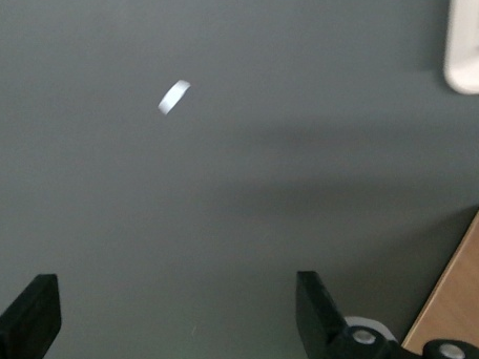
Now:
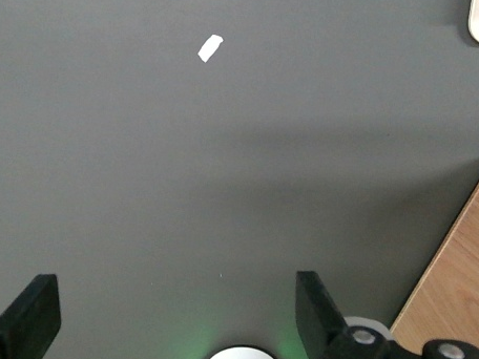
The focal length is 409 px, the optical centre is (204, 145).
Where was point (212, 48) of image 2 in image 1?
[177, 96]
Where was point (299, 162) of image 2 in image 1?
[272, 213]
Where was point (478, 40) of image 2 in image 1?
[455, 88]
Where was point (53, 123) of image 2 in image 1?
[13, 173]
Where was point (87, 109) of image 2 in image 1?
[49, 159]
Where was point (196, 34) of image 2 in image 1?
[159, 82]
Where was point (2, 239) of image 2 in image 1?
out of view
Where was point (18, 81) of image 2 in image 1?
out of view
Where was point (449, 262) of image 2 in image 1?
[434, 322]
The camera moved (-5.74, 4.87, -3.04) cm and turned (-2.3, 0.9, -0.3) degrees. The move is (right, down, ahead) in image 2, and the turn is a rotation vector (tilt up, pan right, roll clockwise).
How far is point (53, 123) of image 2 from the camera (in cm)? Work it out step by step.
Match in image 1: (13, 173)
Lens distortion: small
Without the rotation = (13, 173) rotated by (2.3, -0.9, 0.3) degrees = (5, 156)
Disparity in x = 5 − 53 = -48 px
Pixels from centre = 5 − 204 = -199 px
Depth = (focal length × move right − pixels from centre × move ahead) ÷ disparity = (409 × (-5.74) − (-199) × (-3.04)) ÷ (-48) = (-2347.66 − 604.96) ÷ (-48) = -2952.62 ÷ (-48) = 61.5 cm
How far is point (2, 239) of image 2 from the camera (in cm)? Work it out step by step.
Match in image 1: out of view, so can't triangulate
Depth ≈ 68.9 cm
